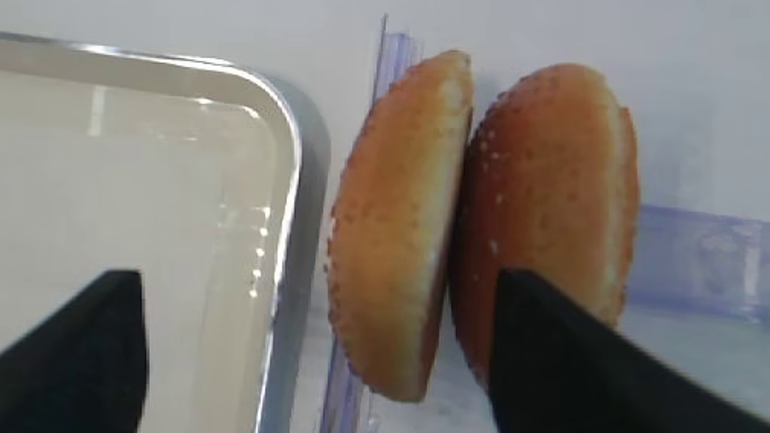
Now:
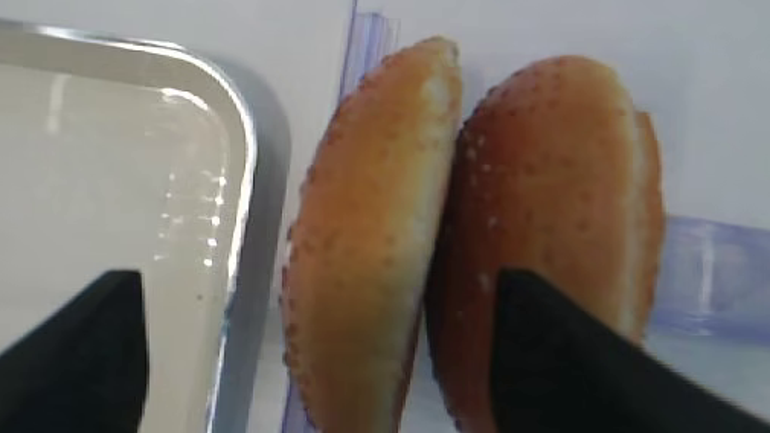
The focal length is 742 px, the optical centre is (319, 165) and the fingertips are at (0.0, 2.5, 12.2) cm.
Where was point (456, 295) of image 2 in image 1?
[472, 261]
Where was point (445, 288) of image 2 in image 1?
[463, 256]
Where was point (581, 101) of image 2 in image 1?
[572, 98]
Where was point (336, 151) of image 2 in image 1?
[369, 141]
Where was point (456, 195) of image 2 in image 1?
[471, 178]
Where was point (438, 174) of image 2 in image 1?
[454, 156]
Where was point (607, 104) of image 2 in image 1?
[594, 101]
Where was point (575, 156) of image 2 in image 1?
[566, 142]
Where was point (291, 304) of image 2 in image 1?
[334, 266]
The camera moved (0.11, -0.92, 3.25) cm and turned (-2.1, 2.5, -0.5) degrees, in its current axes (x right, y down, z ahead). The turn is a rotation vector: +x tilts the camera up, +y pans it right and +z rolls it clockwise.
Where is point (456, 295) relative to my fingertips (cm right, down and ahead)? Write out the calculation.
In image 1: (472, 261)
Lens distortion: small
Corrected for the turn = (472, 261) rotated by (2.1, -2.5, 0.5) degrees = (437, 234)
Disparity in y = 234 - 295 = -61 px
Pixels from centre = 234 - 165 = 69 px
Depth = (focal length · move down - pixels from centre · move ahead) / disparity = (742 · (-0.92) - 69 · 3.25) / (-61) = (-682.64 - 224.25) / (-61) = -906.89 / (-61) = 14.9 cm
Right of the camera = (x - centre x) · depth / focal length = (456 - 319) · 14.9 / 742 = 2.8 cm
Down from the camera = (y - centre y) · depth / focal length = (295 - 165) · 14.9 / 742 = 2.6 cm
Offset = (right, down, depth) - fingertips = (2.8, 2.6, 14.9) - (0.0, 2.5, 12.2) = (2.8, 0.1, 2.7) cm
Between the fingers? no
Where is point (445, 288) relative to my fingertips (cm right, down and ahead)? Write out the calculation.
In image 1: (463, 256)
Lens distortion: small
Corrected for the turn = (463, 256) rotated by (2.1, -2.5, 0.5) degrees = (429, 229)
Disparity in y = 229 - 288 = -59 px
Pixels from centre = 229 - 165 = 64 px
Depth = (focal length · move down - pixels from centre · move ahead) / disparity = (742 · (-0.92) - 64 · 3.25) / (-59) = (-682.64 - 208) / (-59) = -890.64 / (-59) = 15.1 cm
Right of the camera = (x - centre x) · depth / focal length = (445 - 319) · 15.1 / 742 = 2.6 cm
Down from the camera = (y - centre y) · depth / focal length = (288 - 165) · 15.1 / 742 = 2.5 cm
Offset = (right, down, depth) - fingertips = (2.6, 2.5, 15.1) - (0.0, 2.5, 12.2) = (2.6, 0.0, 2.9) cm
Between the fingers? no
